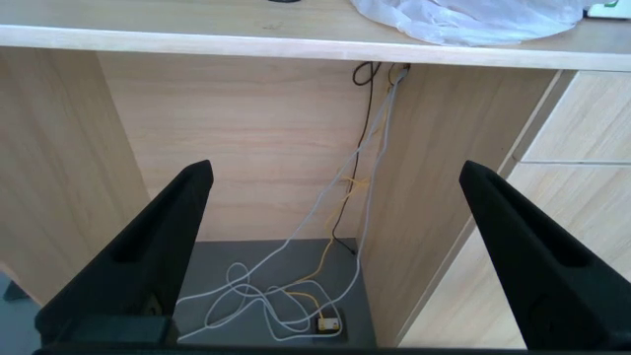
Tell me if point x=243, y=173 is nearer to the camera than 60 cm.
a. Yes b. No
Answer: b
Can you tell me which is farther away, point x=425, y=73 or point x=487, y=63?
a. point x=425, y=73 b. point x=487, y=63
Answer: a
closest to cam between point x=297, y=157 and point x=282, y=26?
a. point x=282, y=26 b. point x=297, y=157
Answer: a
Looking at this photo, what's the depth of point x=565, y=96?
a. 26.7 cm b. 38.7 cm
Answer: b
